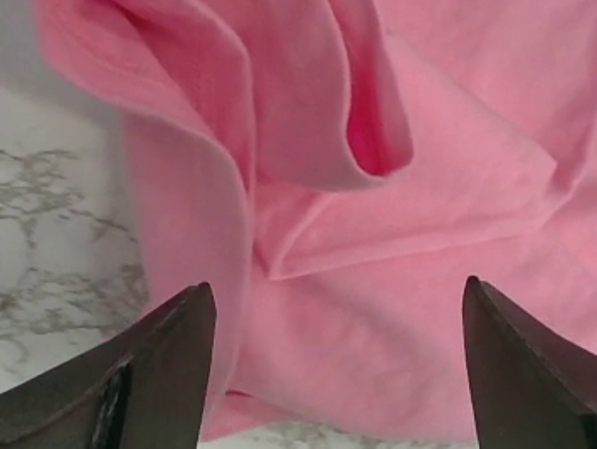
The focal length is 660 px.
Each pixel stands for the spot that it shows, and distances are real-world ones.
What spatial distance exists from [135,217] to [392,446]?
139 millimetres

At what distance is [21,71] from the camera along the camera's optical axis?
203 millimetres

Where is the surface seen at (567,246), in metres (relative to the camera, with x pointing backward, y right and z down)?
(-0.259, 0.108, 0.009)

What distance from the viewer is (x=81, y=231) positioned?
0.22 metres

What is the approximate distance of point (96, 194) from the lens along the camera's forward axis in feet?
0.71

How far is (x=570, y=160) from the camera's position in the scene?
0.829ft

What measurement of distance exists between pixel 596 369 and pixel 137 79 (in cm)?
13.2

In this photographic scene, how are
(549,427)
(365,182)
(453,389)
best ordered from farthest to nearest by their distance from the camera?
(453,389) → (365,182) → (549,427)

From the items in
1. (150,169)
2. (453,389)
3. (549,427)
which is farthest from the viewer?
(453,389)

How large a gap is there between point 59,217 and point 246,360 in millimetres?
75

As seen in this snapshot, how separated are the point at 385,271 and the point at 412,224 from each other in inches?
0.70

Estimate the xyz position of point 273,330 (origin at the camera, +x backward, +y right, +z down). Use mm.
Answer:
(-217, -8, 35)

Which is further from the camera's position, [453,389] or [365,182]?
[453,389]

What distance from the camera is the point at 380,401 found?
0.23 metres

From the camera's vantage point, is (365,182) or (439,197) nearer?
(365,182)

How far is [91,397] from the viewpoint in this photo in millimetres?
86

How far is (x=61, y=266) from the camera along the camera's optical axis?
21.9 centimetres

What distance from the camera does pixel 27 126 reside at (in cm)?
20.7

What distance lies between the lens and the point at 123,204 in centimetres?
22.0

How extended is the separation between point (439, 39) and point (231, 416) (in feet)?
0.51

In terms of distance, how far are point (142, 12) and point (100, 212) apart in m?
0.07

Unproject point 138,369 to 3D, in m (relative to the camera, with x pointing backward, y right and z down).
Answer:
(-0.098, -0.023, 0.021)
